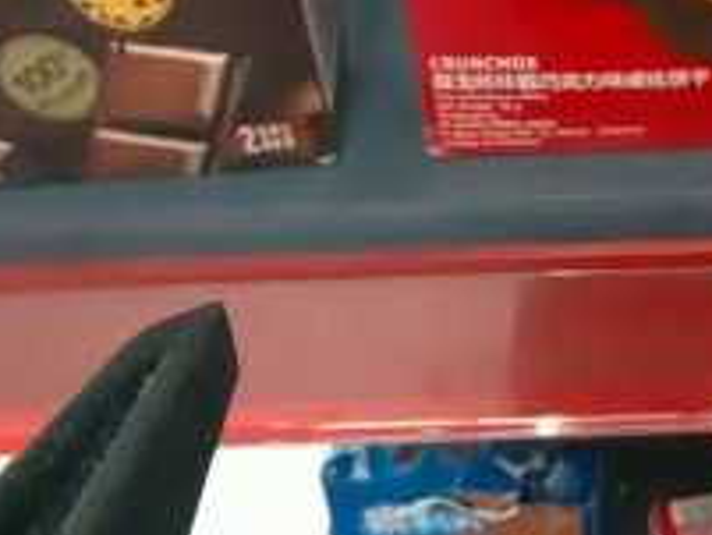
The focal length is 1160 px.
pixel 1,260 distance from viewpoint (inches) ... 11
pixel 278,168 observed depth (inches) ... 10
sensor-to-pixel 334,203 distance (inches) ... 10
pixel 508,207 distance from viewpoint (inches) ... 10
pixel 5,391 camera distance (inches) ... 11
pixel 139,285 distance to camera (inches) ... 10
